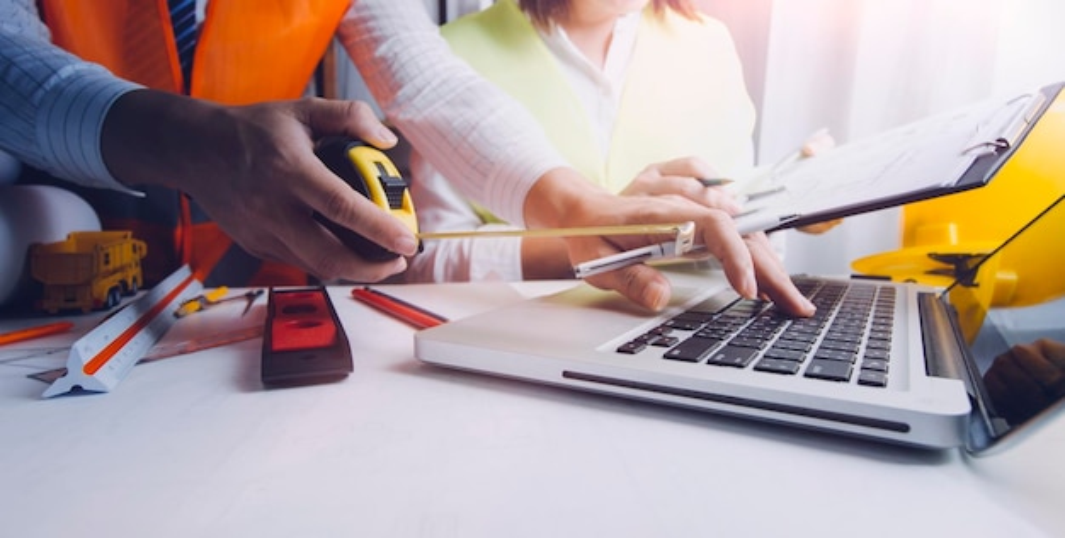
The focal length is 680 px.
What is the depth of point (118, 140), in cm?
53.7
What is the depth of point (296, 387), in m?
0.422
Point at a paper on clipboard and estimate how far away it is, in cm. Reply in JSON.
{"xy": [897, 165], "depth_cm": 53.0}
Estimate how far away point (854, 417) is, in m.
0.333
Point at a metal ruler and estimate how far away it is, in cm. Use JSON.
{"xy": [125, 337], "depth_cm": 47.3}
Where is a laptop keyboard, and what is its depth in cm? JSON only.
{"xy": [785, 336], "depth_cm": 44.3}
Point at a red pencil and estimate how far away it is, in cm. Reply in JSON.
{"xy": [398, 309], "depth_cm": 61.9}
